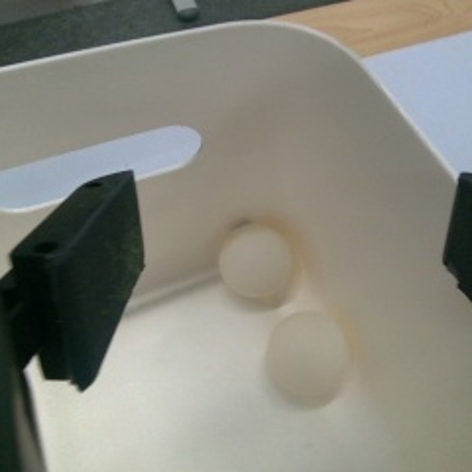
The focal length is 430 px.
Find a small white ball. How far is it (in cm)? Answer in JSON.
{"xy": [256, 264], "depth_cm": 24.1}
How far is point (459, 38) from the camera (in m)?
0.38
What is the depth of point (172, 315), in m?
0.24
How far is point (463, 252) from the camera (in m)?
0.10
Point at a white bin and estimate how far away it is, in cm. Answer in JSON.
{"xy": [315, 162], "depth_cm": 17.8}
